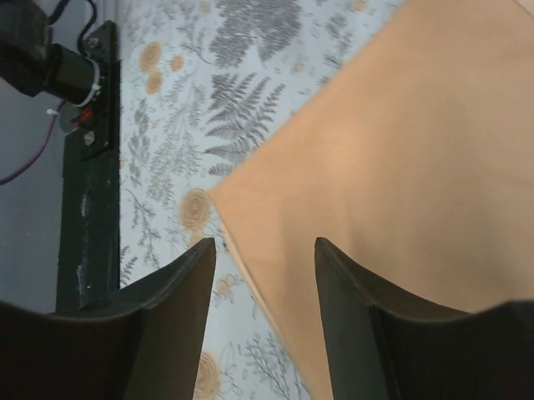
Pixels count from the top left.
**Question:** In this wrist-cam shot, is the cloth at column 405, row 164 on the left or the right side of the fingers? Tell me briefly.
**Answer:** That's right.

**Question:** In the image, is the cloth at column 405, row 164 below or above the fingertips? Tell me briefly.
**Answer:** The cloth at column 405, row 164 appears above the fingertips in the image.

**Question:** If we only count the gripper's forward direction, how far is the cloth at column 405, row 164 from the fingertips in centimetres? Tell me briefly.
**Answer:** Around 8.1 centimetres to go.

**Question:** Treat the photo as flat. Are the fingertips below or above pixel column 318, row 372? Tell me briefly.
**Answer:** In the photo, the fingertips are above pixel column 318, row 372.

